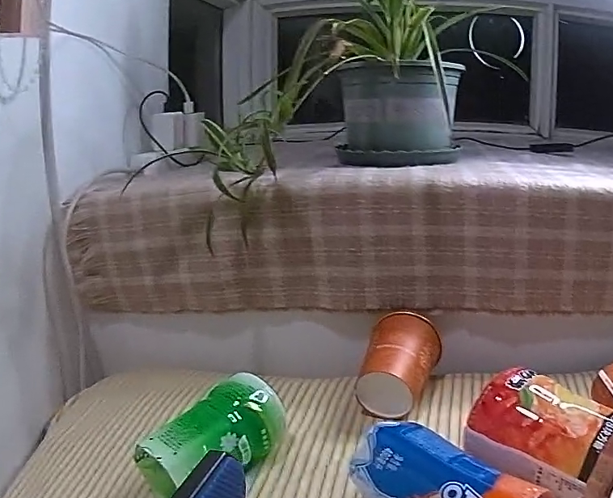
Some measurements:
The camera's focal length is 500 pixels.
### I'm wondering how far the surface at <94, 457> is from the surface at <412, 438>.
They're about 11.5 inches apart.

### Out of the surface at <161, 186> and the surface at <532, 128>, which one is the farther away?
I'd go with the surface at <532, 128>.

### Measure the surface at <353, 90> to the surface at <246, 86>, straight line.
About 26.6 inches.

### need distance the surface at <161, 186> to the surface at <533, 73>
Roughly 36.8 inches.

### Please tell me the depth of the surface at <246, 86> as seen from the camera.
It's 45.2 inches away.

